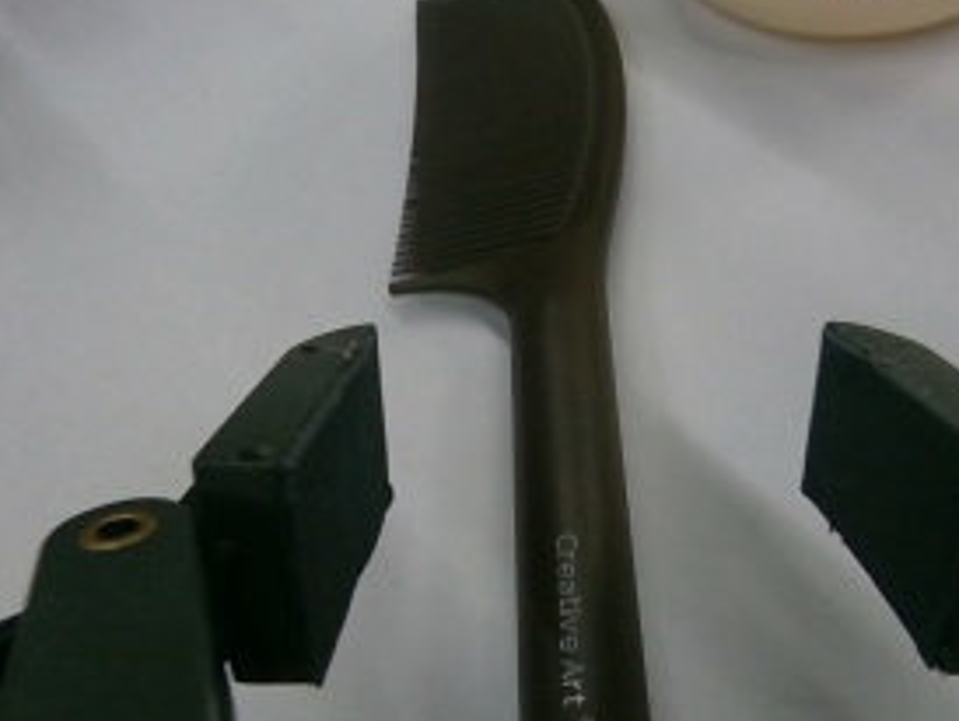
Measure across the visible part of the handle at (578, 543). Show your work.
Actual span: about 1.7 cm
Endpoints: (519, 545), (628, 542)
Span in the image = sqrt((628 - 519)^2 + (545 - 542)^2) = 109 px
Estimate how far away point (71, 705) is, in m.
0.051
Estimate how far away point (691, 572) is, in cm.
12.9
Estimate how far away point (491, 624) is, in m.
0.130
